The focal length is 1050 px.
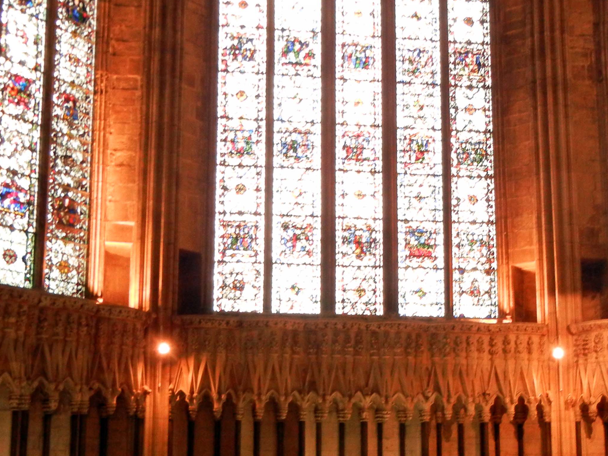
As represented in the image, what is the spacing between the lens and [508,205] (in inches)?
855

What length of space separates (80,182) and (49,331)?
3.39 meters

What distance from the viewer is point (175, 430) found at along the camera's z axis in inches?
749

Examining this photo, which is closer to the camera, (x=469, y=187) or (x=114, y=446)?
(x=114, y=446)

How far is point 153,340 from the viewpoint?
62.3 feet

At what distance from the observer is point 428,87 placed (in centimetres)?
2232

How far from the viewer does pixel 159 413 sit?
61.8 ft

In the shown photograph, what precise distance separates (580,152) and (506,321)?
3.83 meters

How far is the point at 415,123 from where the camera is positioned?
22.1 metres

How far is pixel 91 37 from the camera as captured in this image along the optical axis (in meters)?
20.6

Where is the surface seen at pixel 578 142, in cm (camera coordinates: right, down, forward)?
(560, -174, 2147)

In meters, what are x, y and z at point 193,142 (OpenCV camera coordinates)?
(-2.12, -1.64, 20.77)

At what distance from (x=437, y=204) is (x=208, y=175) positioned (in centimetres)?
471

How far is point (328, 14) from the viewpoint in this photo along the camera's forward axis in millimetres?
22352

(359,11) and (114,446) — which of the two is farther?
(359,11)

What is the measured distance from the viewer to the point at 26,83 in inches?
757

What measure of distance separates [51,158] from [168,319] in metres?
3.57

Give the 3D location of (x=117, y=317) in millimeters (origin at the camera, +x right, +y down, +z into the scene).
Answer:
(-3250, 1575, 18568)

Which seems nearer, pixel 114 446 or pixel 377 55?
pixel 114 446

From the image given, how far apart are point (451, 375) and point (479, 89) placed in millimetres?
6385

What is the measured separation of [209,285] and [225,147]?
9.30 feet
